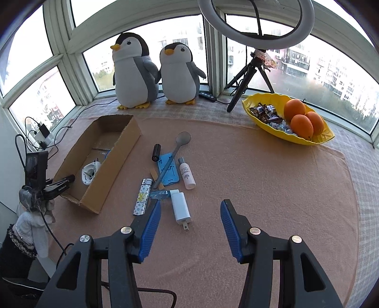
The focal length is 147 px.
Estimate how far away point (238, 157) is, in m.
0.316
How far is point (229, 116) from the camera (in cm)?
40.7
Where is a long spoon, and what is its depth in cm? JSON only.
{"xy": [173, 155], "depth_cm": 32.5}
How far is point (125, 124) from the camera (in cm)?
38.4
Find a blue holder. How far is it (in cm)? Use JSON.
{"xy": [168, 171], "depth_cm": 30.8}
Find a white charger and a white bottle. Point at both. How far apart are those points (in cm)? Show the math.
White charger: at (180, 208), depth ≈ 22.7 cm
White bottle: at (186, 174), depth ≈ 28.1 cm
Gap in the image plane ≈ 5.2 cm
Depth gap = 28.1 − 22.7 = 5.4 cm
Total distance = √(gap in the image plane² + depth gap²) = √(5.2² + 5.4²) = 7.5 cm
